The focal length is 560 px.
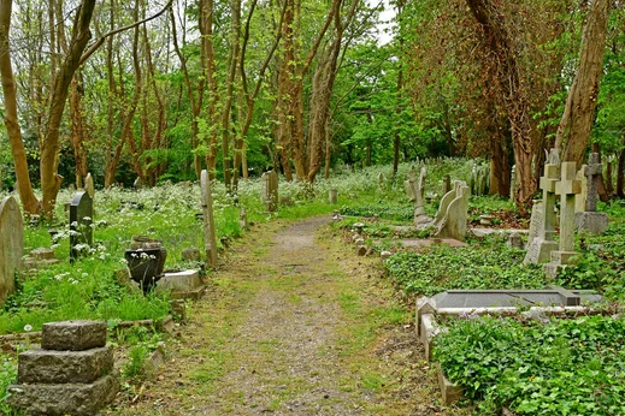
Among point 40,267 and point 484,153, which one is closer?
point 40,267

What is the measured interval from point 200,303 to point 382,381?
341 centimetres

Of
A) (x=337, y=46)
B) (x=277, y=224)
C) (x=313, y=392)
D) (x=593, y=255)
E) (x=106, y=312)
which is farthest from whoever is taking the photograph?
(x=337, y=46)

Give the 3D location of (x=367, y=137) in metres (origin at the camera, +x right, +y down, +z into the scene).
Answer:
(3.06, -3.89, 30.89)

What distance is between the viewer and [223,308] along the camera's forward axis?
24.7 feet

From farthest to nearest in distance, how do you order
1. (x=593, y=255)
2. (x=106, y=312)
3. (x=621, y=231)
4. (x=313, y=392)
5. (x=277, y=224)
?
(x=277, y=224) → (x=621, y=231) → (x=593, y=255) → (x=106, y=312) → (x=313, y=392)

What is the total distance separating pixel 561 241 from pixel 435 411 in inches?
173

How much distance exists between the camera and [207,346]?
6010mm

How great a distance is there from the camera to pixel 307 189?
70.3 feet

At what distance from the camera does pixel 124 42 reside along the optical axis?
94.5 ft

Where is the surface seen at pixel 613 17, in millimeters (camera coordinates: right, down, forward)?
(5513, -3496, 10150)

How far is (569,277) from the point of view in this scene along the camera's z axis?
23.3 ft

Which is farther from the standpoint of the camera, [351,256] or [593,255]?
[351,256]

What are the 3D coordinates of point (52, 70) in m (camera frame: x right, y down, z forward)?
(-9.00, -4.77, 19.54)

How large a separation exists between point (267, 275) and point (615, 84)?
38.5 ft

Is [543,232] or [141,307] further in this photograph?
[543,232]

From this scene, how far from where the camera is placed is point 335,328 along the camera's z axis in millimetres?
6602

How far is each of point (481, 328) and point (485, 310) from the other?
0.86 m

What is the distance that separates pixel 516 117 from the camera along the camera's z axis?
12147 mm

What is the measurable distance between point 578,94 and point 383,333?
24.9ft

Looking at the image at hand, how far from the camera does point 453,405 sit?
411 centimetres

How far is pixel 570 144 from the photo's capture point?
441 inches

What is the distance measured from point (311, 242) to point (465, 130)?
379 inches
